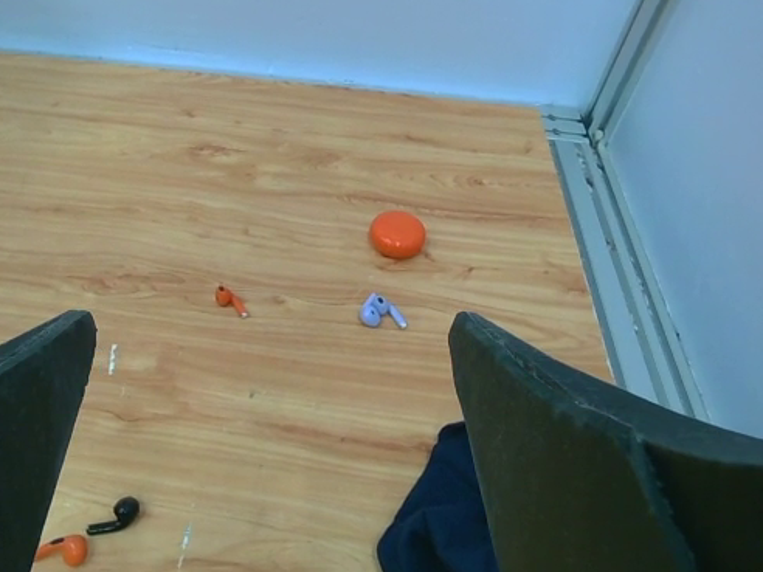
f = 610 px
The dark blue cloth at pixel [456, 532] sideways from the fingers: how far? Roughly is fine.
Right 92 mm.
What lateral offset separates the orange round case at pixel [396, 233] from the gripper's fingertips? Roughly is fine.
Right 93 mm.
How far is it, along the gripper's heading, from the fingertips to the orange round case at pixel [396, 233]? Roughly is fine.
Around 270 mm.
What is the projected distance from the fingertips to the dark blue cloth at pixel [456, 532] along the approach direction? Roughly is fine.
Around 10 mm.
